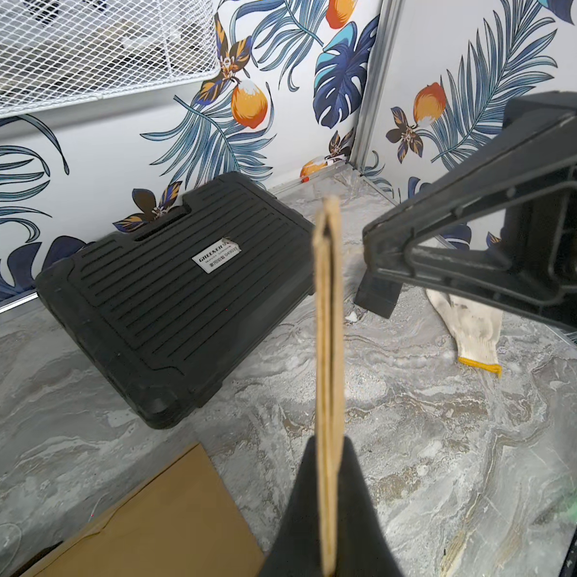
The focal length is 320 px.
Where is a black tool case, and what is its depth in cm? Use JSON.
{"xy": [168, 323], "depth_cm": 41.6}
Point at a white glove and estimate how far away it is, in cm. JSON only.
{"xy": [475, 335], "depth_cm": 57.2}
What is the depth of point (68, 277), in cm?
43.0
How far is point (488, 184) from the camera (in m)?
0.099
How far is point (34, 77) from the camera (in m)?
0.274
